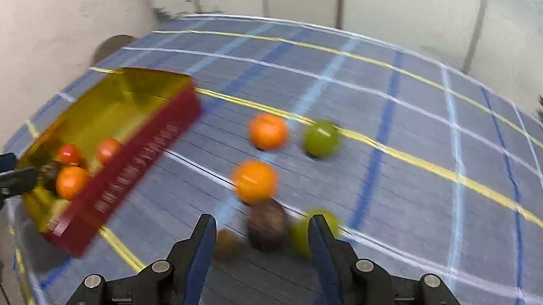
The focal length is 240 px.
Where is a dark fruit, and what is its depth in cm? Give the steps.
Position in the image: (268, 221)
Opposite edges: (268, 198), (268, 251)
Size in the image = 251 - 198 = 53 px
Actual size ~ 3.8 cm
Depth = focal length * actual size / size in the image = 240 * 3.8 / 53 = 17.2 cm
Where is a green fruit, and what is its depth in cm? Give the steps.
Position in the image: (322, 139)
Opposite edges: (320, 157), (323, 120)
Size in the image = sqrt((323 - 320)**2 + (157 - 120)**2) = 37 px
Actual size ~ 3.5 cm
Depth = focal length * actual size / size in the image = 240 * 3.5 / 37 = 22.7 cm
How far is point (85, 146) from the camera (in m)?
0.269
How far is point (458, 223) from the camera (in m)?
0.164
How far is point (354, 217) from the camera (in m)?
0.185
